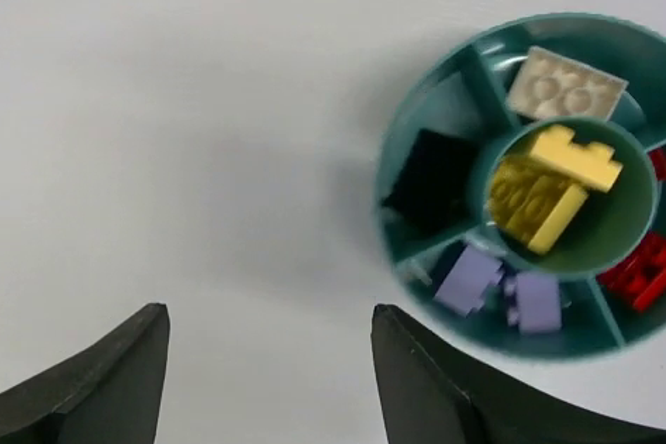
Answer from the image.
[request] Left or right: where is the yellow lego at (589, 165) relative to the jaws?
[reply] right
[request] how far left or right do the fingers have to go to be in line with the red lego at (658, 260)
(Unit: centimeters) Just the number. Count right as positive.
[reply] 17.0
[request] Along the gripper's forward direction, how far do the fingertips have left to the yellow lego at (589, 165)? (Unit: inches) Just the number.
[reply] 3.1
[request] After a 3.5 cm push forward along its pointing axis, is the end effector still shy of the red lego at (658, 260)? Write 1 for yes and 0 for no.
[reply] 1
